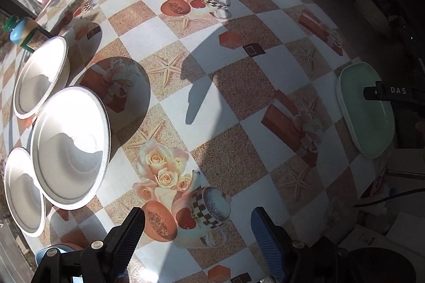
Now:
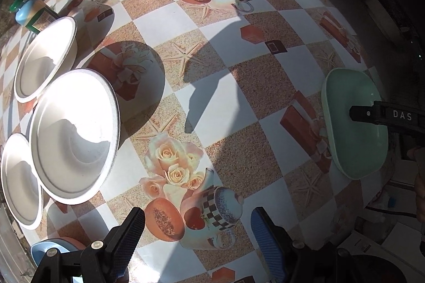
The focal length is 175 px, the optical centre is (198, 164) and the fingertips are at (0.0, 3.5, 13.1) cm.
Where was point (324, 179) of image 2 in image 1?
[312, 173]
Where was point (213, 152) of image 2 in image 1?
[198, 154]
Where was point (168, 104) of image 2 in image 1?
[155, 113]
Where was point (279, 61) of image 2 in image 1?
[257, 64]
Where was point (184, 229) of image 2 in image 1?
[177, 229]
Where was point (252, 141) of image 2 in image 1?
[234, 141]
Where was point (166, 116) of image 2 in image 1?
[154, 125]
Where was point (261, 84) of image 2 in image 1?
[241, 87]
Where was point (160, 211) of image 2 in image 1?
[153, 213]
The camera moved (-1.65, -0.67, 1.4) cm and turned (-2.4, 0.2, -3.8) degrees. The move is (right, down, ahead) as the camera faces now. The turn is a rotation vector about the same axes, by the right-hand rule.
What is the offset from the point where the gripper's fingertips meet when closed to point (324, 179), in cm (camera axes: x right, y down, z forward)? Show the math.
Match in image 1: (312, 173)
Lens distortion: too large to triangulate
Depth by eye ≈ 19.8 cm
Right of the camera ≈ 17.8 cm
Down from the camera ≈ 2.1 cm
From the fingertips = (right, down, depth) - fingertips = (17.8, 2.1, 19.8) - (0.0, 3.5, 13.1) = (17.8, -1.4, 6.7) cm
Between the fingers? no
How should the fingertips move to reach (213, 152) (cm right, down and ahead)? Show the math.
Match in image 1: (198, 154)
Lens distortion: small
With the camera's turn undone = (198, 154) rotated by (2.4, -0.2, 3.8) degrees = (198, 147)
Shift in x = 198 - 213 = -15 px
Pixels from centre = 198 - 198 = 0 px
Depth = (focal length × move right - pixels from centre × move ahead) / shift = (175 × (-1.65) - 0 × 1.4) / (-15) = (-288.75 - 0) / (-15) = -288.75 / (-15) = 19.2 cm
Right of the camera = (x - centre x) × depth / focal length = (213 - 198) × 19.2 / 175 = 1.6 cm
Down from the camera = (y - centre y) × depth / focal length = (152 - 164) × 19.2 / 175 = -1.3 cm
From the fingertips = (right, down, depth) - fingertips = (1.6, -1.3, 19.2) - (0.0, 3.5, 13.1) = (1.6, -4.8, 6.1) cm
Between the fingers? no
